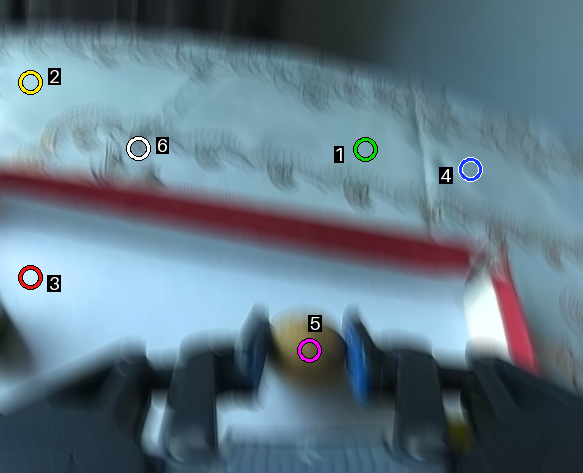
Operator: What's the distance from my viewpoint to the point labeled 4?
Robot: 324 mm
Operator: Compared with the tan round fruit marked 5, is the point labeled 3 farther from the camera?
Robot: yes
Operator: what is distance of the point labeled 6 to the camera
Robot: 267 mm
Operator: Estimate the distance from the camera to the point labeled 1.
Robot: 314 mm
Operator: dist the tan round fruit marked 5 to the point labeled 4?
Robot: 269 mm
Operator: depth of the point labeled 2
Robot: 324 mm
